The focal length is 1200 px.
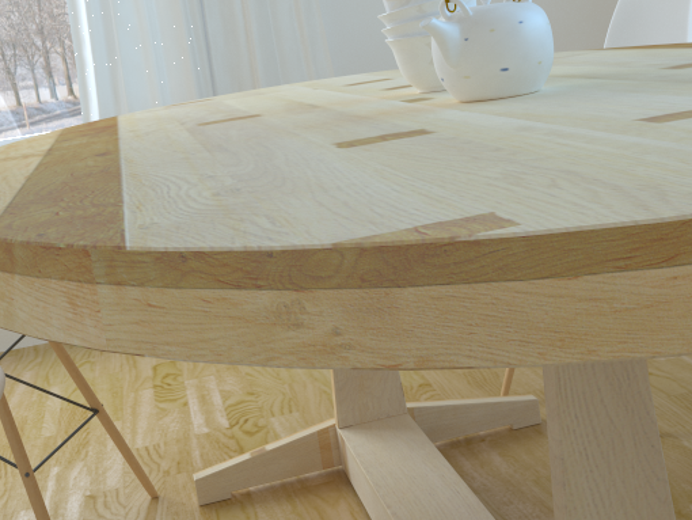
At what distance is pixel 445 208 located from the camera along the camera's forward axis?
0.68 meters

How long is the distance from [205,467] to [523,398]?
65cm

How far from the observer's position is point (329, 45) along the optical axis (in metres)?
3.88

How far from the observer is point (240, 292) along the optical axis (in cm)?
67

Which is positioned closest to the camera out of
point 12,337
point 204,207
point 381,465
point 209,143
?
point 204,207

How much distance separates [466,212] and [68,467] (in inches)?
85.0

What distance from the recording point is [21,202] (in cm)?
106

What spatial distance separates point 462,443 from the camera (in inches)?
94.3

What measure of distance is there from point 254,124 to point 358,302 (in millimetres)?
983

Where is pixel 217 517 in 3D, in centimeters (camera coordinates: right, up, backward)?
(-23, -46, -225)

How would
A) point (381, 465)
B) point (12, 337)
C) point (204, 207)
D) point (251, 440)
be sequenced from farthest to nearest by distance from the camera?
point (12, 337) > point (251, 440) > point (381, 465) > point (204, 207)

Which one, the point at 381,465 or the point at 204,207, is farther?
the point at 381,465

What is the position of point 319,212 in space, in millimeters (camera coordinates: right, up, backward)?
(-16, 29, -740)

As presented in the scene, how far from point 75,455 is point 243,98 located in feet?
3.03

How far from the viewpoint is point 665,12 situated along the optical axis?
257 cm

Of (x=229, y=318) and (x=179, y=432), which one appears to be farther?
(x=179, y=432)

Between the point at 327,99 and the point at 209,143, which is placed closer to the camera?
the point at 209,143

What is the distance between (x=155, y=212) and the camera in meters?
0.86

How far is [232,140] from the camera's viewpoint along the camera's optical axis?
1374mm

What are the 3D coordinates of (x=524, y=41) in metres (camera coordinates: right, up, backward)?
(0.20, 0.25, -1.35)

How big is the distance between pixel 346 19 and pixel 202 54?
0.50m

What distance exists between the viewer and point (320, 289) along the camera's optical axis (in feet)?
2.09

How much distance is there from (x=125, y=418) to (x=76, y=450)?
0.62 ft
